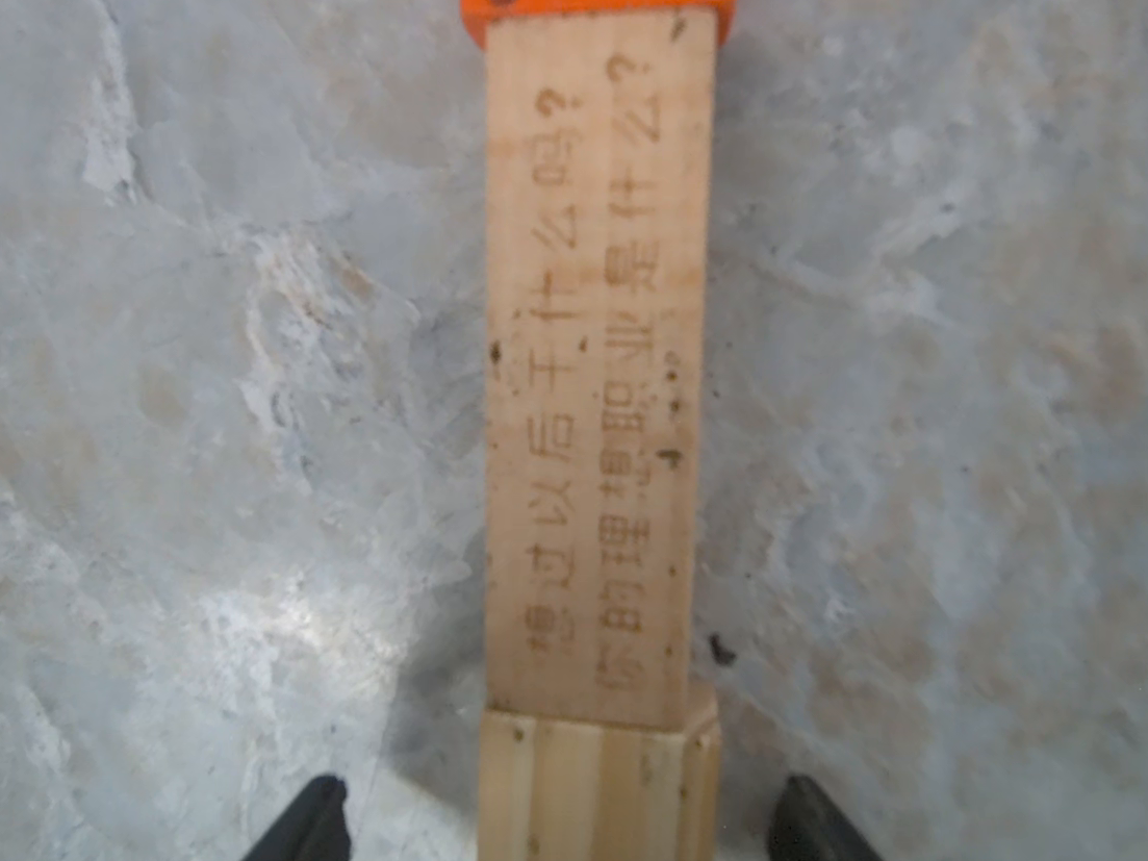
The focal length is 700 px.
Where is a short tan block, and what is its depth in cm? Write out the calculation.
Pixel: (594, 796)
Endpoints: (479, 813), (714, 827)
Apparent size = √((714 − 479)² + (827 − 813)²) = 235 px
True size ≈ 2.9 cm
Depth = focal length × true size / apparent size = 700 × 2.9 / 235 = 8.6 cm
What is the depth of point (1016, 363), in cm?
8.5
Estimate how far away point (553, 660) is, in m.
0.08
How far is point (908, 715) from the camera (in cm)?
9.3
